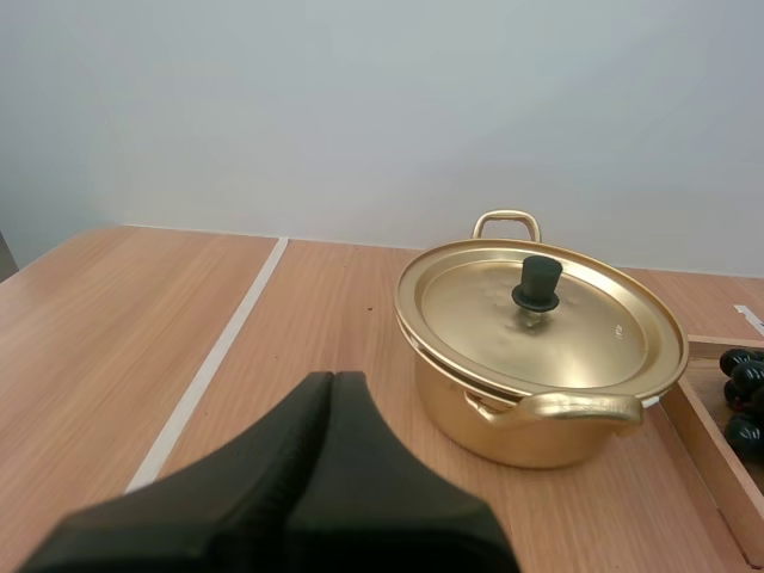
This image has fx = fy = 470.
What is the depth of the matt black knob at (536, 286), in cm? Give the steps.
Actual size ≈ 3.3 cm
Edges: (533, 310), (540, 255)
Apparent size = √((540 − 533)² + (310 − 255)²) = 55 px
Depth = focal length × actual size / apparent size = 470 × 3.3 / 55 = 28.2 cm
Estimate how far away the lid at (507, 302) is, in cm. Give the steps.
Actual size ≈ 16.9 cm
Edges: (425, 252), (656, 394)
Apparent size = √((656 − 425)² + (394 − 252)²) = 271 px
Depth = focal length × actual size / apparent size = 470 × 16.9 / 271 = 29.3 cm
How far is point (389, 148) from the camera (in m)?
0.444
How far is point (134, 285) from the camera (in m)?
0.408
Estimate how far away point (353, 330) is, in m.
0.374
